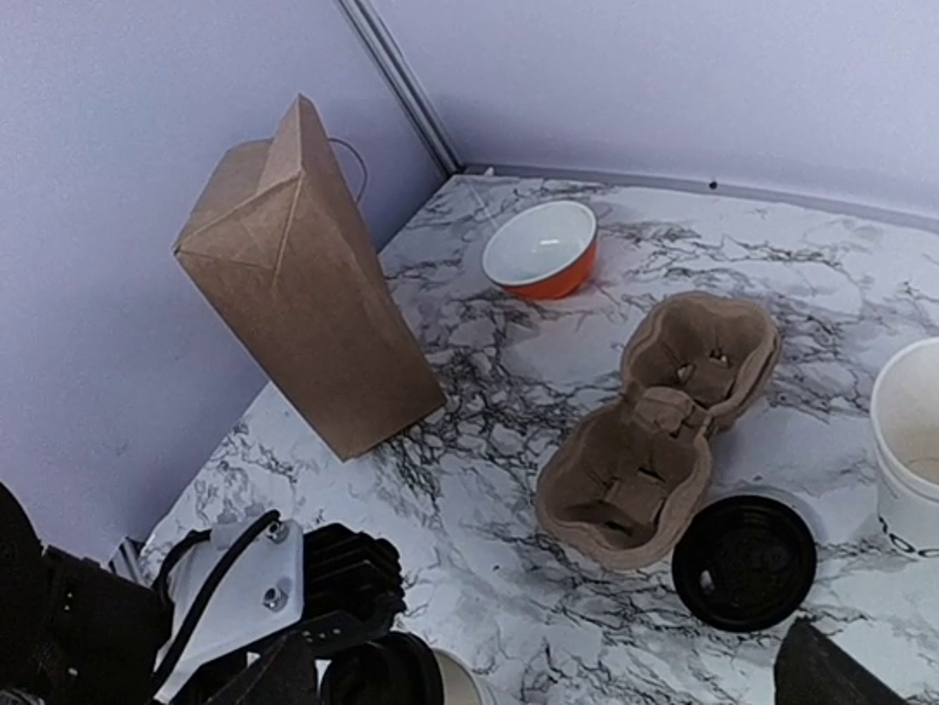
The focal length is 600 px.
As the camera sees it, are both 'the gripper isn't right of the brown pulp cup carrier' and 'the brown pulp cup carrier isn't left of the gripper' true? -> yes
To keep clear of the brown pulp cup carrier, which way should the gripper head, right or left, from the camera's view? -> left
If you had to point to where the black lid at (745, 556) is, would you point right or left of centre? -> right
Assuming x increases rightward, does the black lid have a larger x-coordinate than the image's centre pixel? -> yes
